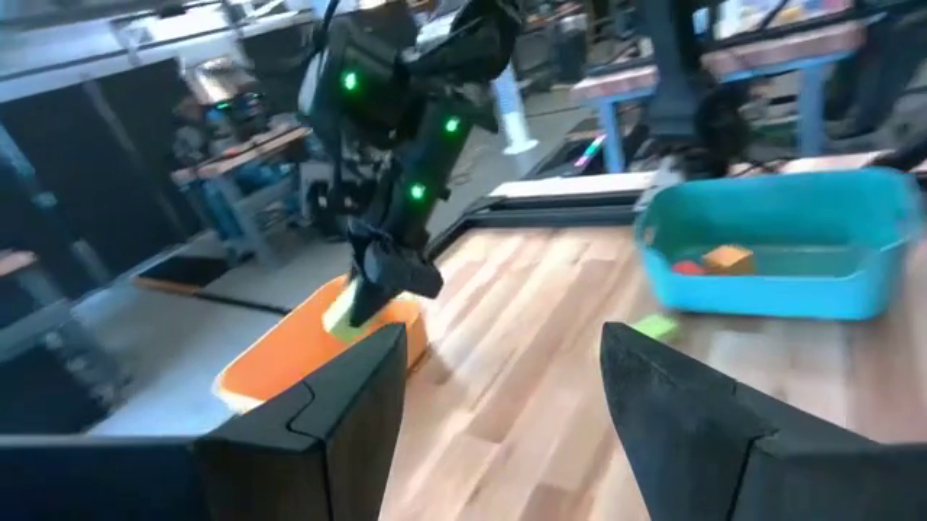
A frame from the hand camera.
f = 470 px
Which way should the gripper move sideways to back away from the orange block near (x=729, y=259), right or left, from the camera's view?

Left

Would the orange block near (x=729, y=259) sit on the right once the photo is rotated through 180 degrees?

No

